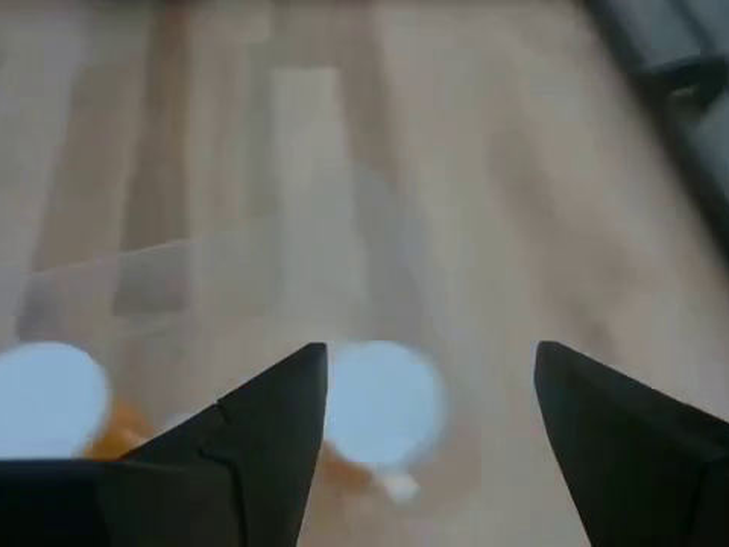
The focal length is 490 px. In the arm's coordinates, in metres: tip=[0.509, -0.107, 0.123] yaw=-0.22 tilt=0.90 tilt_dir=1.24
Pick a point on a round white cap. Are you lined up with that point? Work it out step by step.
Round white cap: at (386, 394)
Going straight down, the gripper lands at: (391, 430)
Error right in the image ≈ -0.002 m
Error up in the image ≈ 0.012 m
Image right, in the arm's axes = (cos(yaw), sin(yaw)) = (cos(-0.22), sin(-0.22)) = (0.976, -0.218)
Image up, in the arm's axes = (-sin(yaw), cos(yaw)) = (0.218, 0.976)
Move = error right * image right + error up * image up = -0.002 * (0.976, -0.218) + 0.012 * (0.218, 0.976) = (0.001, 0.012) m
Goal = tip + move = (0.509, -0.107) + (0.001, 0.012) = (0.510, -0.095) m
Distance to move = sqrt(0.001^2 + 0.012^2) = 0.012 m
Lined up (within 0.02 m)? 0.012 < 0.02, so yes
